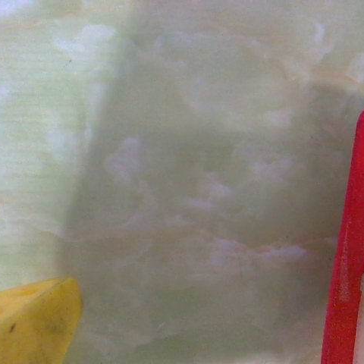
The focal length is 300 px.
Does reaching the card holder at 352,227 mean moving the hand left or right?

right

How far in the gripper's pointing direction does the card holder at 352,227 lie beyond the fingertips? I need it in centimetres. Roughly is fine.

2

